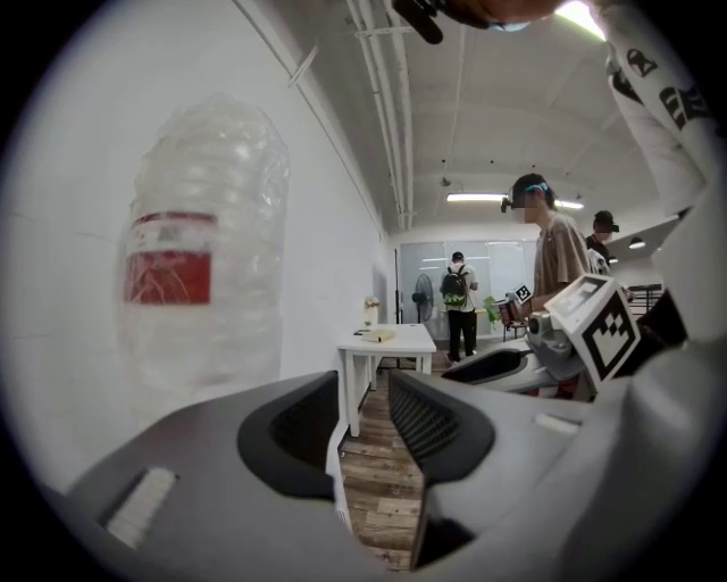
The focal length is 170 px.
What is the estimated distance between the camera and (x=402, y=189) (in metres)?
2.354

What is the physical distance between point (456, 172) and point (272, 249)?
3925 millimetres

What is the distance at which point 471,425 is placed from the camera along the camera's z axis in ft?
0.150

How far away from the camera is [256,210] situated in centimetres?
17.8

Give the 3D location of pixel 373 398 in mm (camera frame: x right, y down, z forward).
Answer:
(74, 1105, 1550)

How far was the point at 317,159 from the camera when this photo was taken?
0.788 meters

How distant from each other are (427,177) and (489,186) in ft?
4.989

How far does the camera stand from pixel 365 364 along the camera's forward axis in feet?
5.258

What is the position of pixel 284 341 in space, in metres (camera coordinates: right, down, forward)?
(-0.288, 0.188, 0.560)

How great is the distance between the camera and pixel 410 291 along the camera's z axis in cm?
387.0

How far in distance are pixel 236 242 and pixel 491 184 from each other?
4606mm

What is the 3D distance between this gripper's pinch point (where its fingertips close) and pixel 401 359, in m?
2.745

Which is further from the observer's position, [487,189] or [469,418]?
[487,189]

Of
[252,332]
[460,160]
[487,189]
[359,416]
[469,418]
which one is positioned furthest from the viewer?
[487,189]

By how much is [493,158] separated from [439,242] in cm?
216.9

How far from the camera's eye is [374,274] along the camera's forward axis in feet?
7.361

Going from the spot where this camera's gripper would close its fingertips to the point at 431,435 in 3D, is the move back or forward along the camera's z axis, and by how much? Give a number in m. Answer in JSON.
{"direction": "back", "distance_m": 0.046}

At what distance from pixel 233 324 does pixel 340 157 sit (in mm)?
1392

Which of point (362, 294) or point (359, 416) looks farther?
point (362, 294)

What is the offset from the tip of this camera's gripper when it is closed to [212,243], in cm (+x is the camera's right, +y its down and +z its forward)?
(-16.3, -9.9, 2.7)

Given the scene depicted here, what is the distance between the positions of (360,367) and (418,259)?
3078 mm

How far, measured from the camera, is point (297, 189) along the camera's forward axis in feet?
2.097

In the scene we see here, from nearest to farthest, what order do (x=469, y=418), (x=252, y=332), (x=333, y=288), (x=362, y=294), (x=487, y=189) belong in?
(x=469, y=418) → (x=252, y=332) → (x=333, y=288) → (x=362, y=294) → (x=487, y=189)

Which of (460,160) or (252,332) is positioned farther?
(460,160)

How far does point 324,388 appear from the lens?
0.326 feet

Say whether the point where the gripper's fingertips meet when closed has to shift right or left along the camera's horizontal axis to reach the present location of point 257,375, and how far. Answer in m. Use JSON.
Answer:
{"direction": "left", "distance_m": 0.152}

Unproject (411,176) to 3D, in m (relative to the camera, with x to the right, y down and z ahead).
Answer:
(0.630, -1.535, 2.064)
